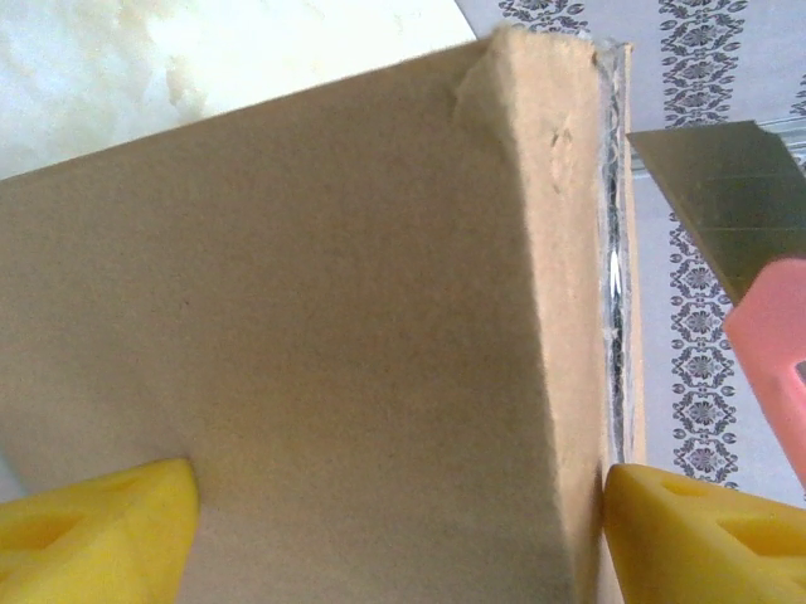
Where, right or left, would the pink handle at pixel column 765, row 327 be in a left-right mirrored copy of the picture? Left.
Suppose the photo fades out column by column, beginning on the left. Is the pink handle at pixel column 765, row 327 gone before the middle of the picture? No.
